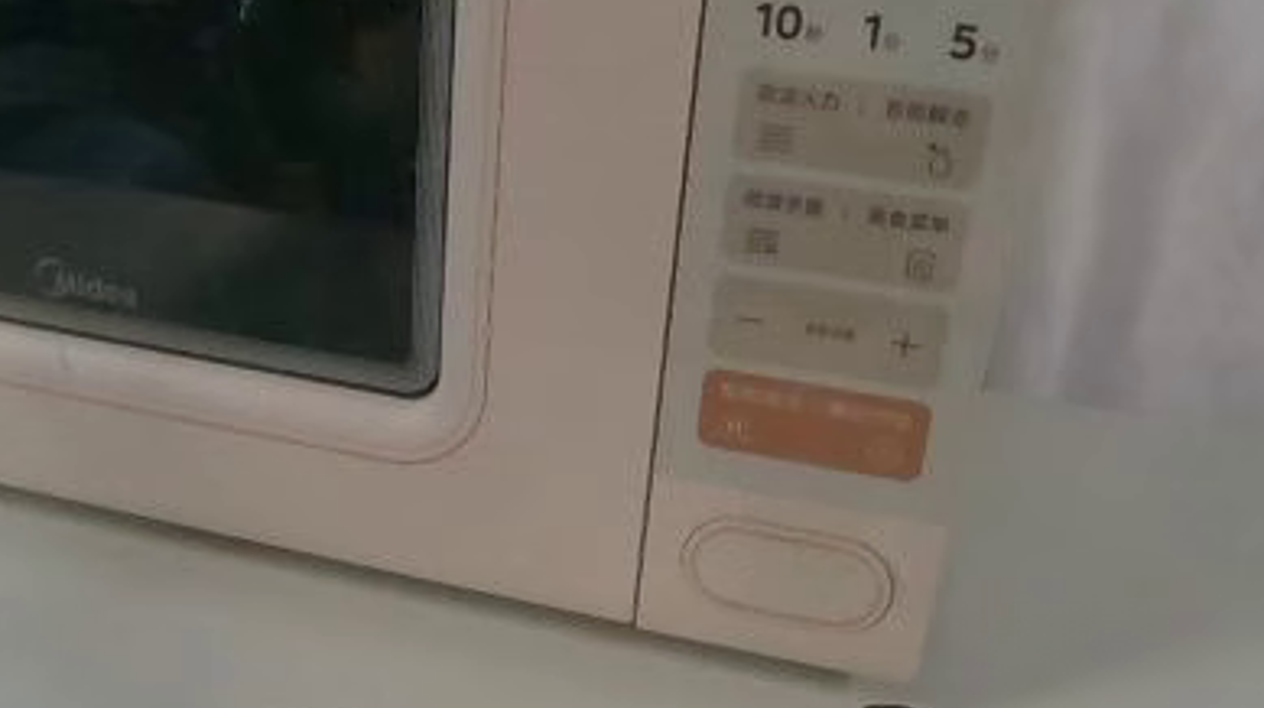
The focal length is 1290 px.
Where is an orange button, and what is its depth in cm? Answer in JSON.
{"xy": [865, 433], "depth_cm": 33.0}
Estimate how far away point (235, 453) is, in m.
0.389
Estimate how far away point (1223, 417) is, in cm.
64.0
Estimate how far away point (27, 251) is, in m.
0.390
